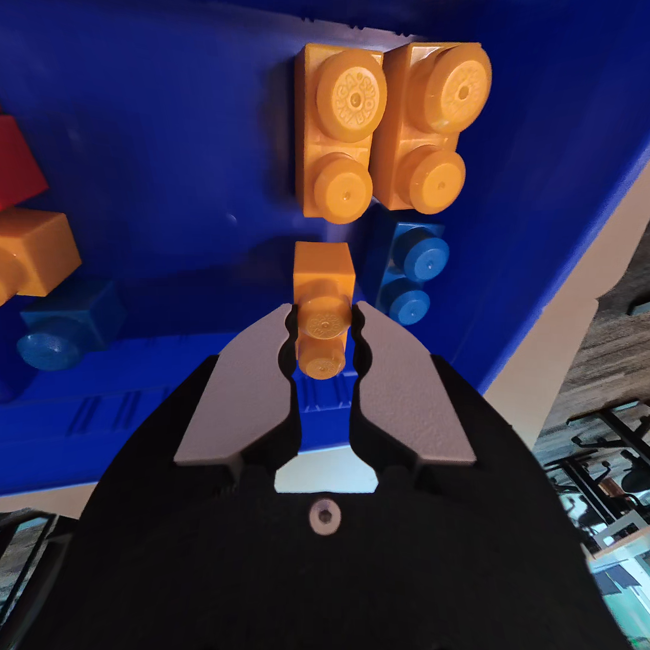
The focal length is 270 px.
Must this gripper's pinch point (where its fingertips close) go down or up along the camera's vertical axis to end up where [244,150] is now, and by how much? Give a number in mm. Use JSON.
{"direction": "up", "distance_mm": 87}

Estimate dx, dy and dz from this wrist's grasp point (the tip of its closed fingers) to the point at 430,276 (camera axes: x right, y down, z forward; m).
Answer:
(0.059, -0.019, 0.009)

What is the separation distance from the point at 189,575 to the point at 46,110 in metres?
0.19

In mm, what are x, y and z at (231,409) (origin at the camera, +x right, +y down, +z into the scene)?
(-25, 23, 74)

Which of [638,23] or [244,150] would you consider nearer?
[638,23]

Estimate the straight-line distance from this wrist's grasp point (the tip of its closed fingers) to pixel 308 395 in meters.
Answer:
0.08

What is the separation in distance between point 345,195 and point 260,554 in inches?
4.75

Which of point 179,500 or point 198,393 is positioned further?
point 198,393

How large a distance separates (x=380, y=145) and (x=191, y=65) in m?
0.10

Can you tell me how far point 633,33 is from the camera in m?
0.08

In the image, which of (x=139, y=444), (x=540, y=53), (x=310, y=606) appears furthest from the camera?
(x=540, y=53)

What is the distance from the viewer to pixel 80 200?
15.0 centimetres

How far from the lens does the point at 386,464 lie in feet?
0.23

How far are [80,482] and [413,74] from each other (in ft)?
0.82

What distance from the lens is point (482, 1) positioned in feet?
0.33

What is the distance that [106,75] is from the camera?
123 mm

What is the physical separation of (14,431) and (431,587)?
229 mm

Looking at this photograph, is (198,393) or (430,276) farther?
(430,276)

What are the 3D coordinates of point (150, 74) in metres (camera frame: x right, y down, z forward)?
(-0.080, -0.115, 0.125)

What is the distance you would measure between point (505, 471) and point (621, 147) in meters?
0.11

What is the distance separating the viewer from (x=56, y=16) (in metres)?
0.11

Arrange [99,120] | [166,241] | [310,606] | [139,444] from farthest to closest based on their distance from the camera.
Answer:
[166,241] > [99,120] > [139,444] > [310,606]

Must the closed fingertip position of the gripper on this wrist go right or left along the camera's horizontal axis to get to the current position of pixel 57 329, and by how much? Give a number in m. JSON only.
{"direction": "left", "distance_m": 0.141}

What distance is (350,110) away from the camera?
9.9cm

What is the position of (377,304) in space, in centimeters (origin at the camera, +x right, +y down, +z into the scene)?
(3.6, -1.4, 18.4)

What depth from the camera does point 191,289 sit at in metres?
0.20

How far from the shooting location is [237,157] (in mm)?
151
